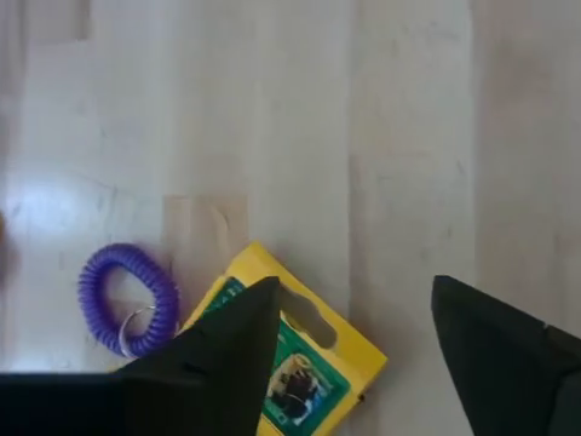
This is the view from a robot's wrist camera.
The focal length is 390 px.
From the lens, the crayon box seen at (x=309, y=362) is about 138 millimetres away.
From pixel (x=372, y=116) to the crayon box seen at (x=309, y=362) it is 93 millimetres.
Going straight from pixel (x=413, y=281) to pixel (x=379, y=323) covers 20 millimetres.
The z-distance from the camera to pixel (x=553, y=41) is 124 millimetres.
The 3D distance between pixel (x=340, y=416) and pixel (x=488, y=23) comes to 147 millimetres.
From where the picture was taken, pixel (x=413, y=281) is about 138 millimetres away.
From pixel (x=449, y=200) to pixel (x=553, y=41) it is 63 millimetres.
